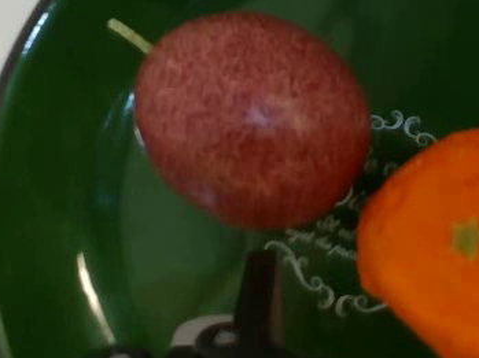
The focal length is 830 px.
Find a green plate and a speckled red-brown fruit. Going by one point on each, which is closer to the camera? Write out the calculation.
Green plate: at (47, 213), depth ≈ 25.4 cm
Speckled red-brown fruit: at (251, 117), depth ≈ 20.5 cm
Depths: 20.5 < 25.4
Answer: speckled red-brown fruit
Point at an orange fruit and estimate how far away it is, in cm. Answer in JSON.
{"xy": [478, 240], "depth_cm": 20.3}
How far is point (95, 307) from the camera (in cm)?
25.5
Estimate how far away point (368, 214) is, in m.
0.222
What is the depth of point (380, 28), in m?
0.260
